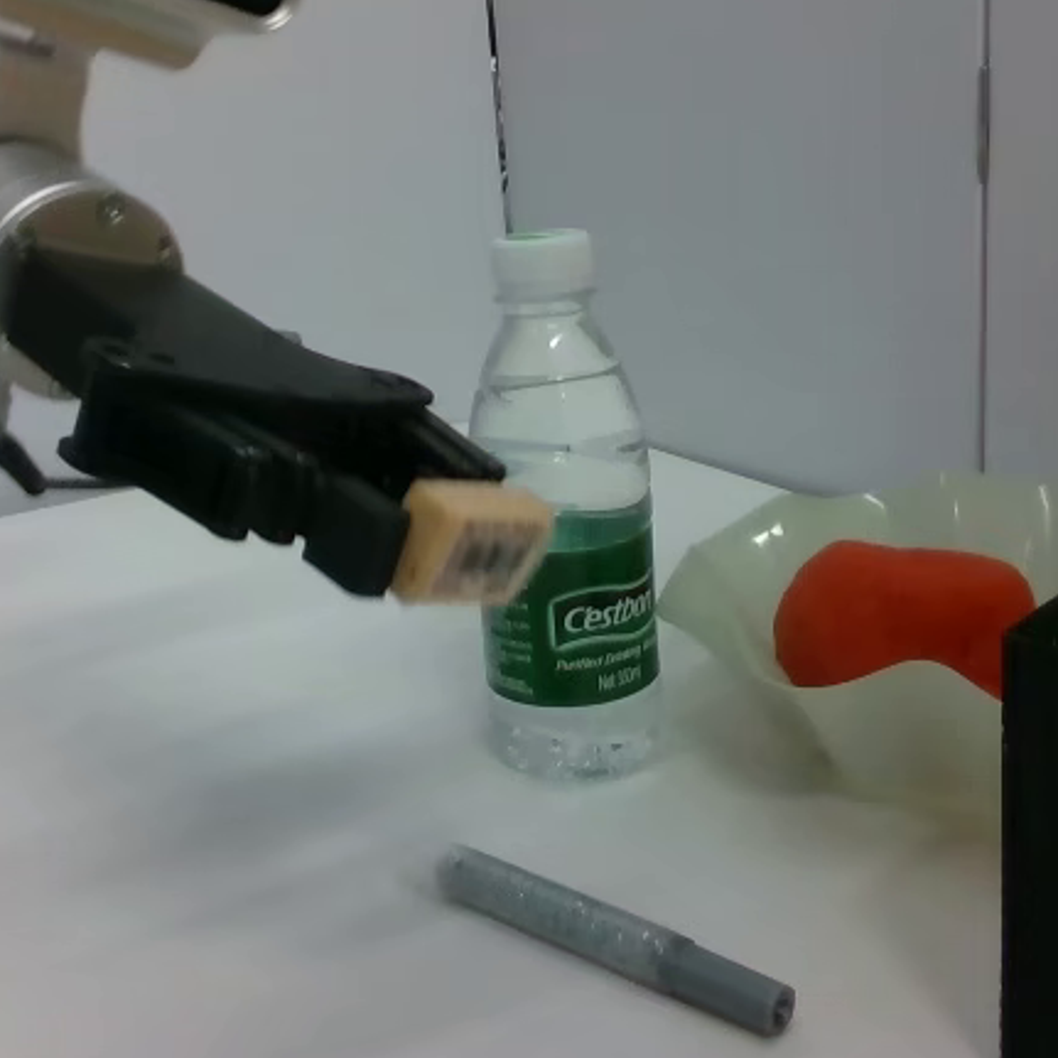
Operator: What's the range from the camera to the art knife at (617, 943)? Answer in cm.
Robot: It's 38.3 cm away.
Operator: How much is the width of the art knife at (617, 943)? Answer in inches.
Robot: 0.6 in or so.
